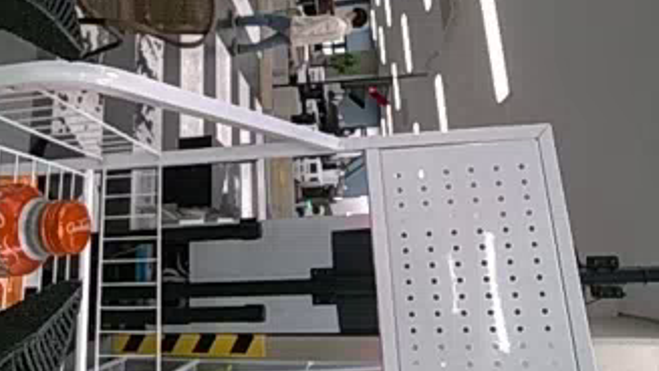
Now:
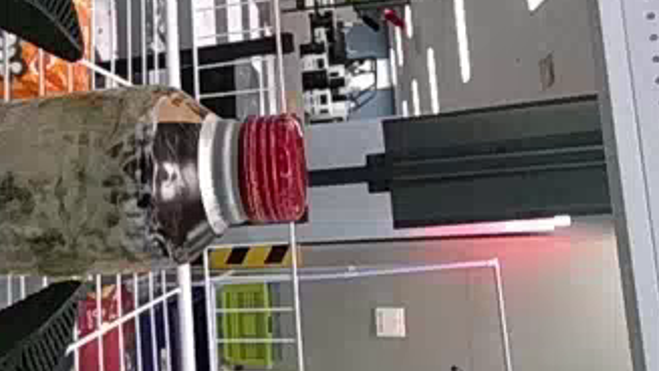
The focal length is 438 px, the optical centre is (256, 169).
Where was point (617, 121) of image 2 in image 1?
[385, 363]
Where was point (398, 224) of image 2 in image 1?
[343, 332]
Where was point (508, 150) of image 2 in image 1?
hidden
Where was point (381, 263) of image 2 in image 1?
[343, 357]
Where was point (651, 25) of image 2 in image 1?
[409, 292]
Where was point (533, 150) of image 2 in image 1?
hidden
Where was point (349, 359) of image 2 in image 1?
out of view
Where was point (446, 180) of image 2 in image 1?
hidden
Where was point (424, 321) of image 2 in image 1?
out of view
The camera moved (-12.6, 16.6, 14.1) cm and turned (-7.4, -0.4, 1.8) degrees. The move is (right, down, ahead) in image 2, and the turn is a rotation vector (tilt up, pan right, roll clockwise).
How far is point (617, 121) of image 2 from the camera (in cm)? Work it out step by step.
Match in image 1: (385, 363)
Lens distortion: small
Corrected for the turn = (385, 363) rotated by (7.4, 0.4, -1.8) degrees = (387, 295)
Parallax in x = 387 - 617 = -230 px
Pixels from centre = 387 - 256 = 131 px
Depth = (focal length · move right - pixels from centre · move ahead) / parallax = (438 · (-12.6) - 131 · 14.1) / (-230) = (-5518.8 - 1847.1) / (-230) = -7365.9 / (-230) = 32.0 cm
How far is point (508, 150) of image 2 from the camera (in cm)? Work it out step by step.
Match in image 1: hidden, so can't triangulate
Depth by eye ≈ 117.8 cm
